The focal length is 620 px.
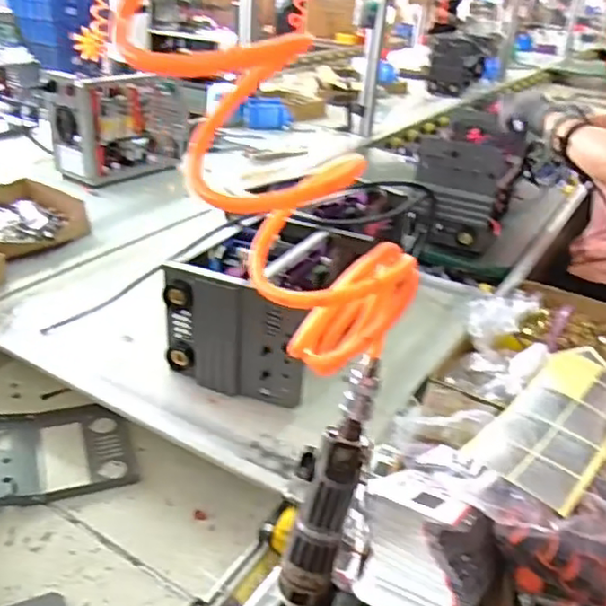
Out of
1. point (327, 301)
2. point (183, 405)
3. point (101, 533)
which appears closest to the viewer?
point (327, 301)

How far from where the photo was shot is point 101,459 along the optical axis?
28.78 inches

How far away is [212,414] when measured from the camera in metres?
0.72

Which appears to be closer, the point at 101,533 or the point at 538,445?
the point at 538,445

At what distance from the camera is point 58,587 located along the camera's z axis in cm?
57.5

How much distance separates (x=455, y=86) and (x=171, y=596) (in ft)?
7.78

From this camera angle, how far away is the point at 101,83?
1.27 metres

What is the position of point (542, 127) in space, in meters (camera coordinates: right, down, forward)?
(0.410, -0.301, 1.088)

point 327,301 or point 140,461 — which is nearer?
point 327,301

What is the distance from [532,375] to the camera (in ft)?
2.18

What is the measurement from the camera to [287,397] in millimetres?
725

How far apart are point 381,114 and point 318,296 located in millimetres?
2279

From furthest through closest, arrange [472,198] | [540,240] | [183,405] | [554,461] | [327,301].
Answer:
[540,240]
[472,198]
[183,405]
[554,461]
[327,301]

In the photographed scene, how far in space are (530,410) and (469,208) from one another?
0.60 m

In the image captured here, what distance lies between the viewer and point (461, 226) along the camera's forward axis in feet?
3.76

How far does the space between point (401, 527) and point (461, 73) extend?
2.43 m

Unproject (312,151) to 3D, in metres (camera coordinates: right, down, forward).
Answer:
(0.025, -0.408, 1.685)

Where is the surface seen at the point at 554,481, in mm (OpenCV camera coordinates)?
(200, 143, 495)

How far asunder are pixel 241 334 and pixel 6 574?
0.34 m

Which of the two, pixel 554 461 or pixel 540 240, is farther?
pixel 540 240

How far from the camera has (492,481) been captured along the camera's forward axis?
1.647 ft

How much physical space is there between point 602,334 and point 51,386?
772 mm

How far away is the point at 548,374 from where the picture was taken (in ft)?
2.19
